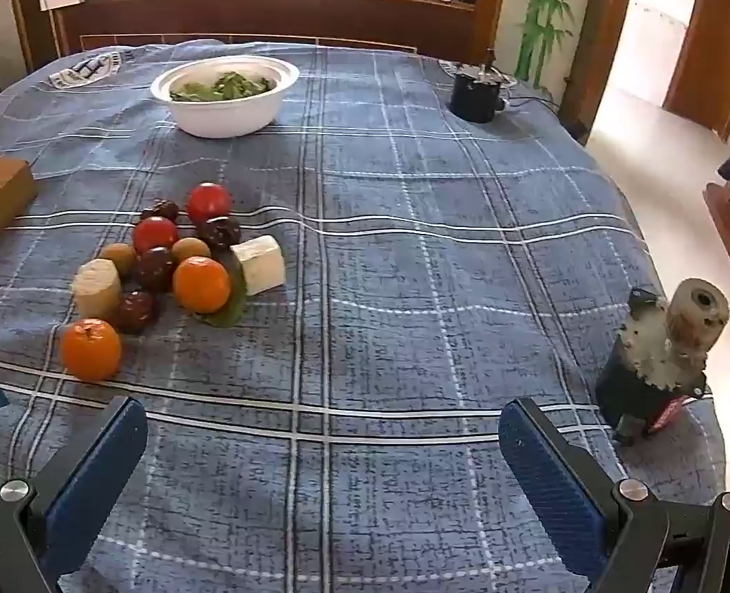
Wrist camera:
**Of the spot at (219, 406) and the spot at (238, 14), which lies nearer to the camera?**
The spot at (219, 406).

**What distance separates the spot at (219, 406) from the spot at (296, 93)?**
40.0 cm.

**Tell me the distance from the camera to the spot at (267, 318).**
24.6 cm.

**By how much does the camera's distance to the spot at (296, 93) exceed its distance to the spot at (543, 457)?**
38.1 cm.

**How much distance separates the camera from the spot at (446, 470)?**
19.6 cm.

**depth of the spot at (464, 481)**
19.2 cm.

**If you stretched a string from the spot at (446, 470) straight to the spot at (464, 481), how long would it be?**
1.1 cm.

